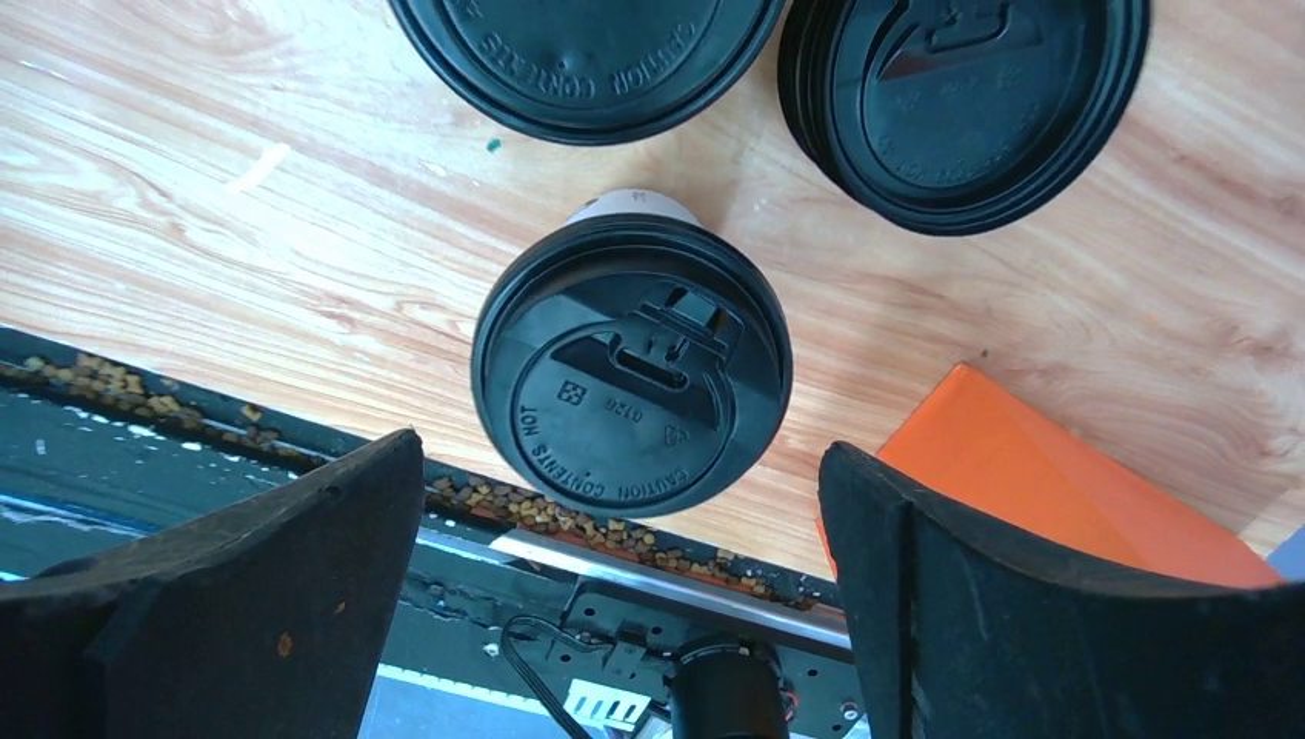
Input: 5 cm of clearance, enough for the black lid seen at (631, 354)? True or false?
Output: false
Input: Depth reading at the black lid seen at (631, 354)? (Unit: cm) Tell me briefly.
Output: Depth: 17.0 cm.
